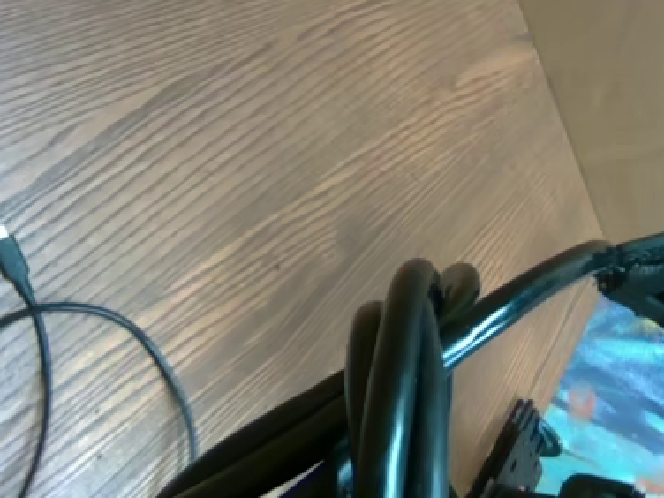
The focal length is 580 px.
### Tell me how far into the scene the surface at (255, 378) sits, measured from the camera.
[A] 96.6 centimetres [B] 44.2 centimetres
B

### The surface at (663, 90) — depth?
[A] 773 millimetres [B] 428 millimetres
A

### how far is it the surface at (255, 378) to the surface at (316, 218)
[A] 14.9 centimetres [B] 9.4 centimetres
A

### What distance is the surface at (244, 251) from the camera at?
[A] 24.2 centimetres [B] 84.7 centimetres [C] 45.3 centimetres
C

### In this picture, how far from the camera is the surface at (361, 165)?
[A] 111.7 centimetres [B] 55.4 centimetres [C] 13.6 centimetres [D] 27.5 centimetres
B

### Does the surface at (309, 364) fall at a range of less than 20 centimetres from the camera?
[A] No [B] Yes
A

